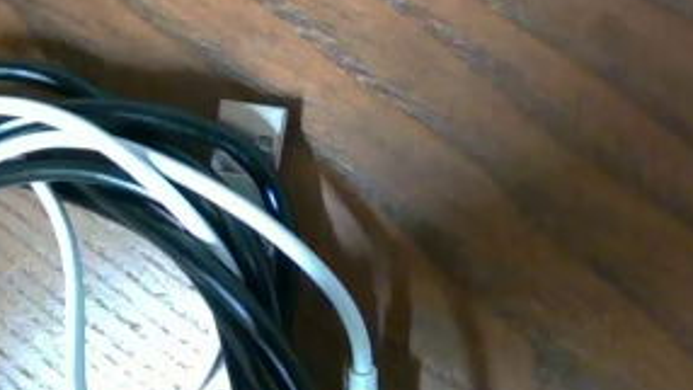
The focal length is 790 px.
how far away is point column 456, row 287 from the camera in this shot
I'd estimate 5.3 in.
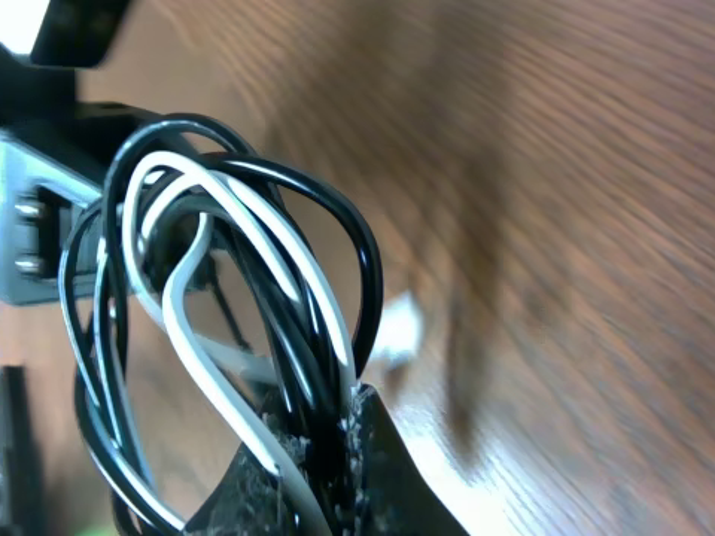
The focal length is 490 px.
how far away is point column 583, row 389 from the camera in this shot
I'd estimate 8.1 in.
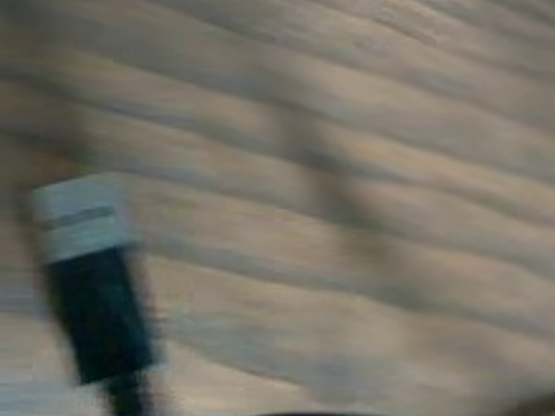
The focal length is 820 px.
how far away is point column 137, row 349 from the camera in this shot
I'd estimate 5.9 in.
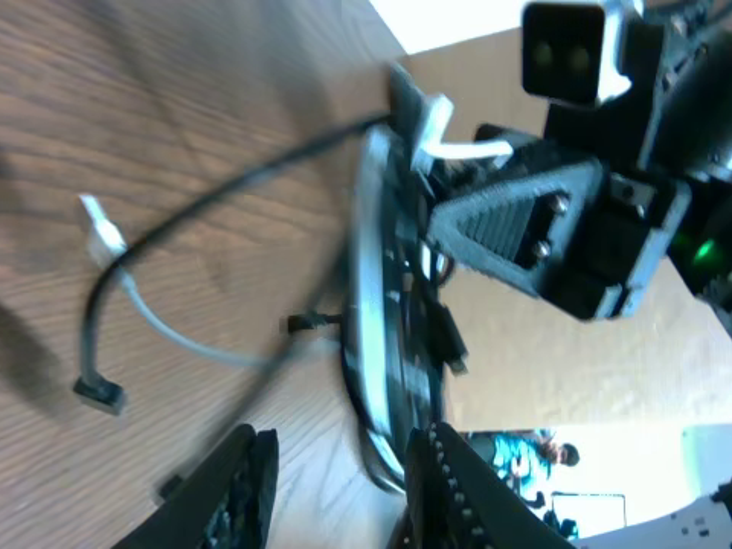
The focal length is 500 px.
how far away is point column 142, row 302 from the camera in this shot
I'd estimate 9.6 in.
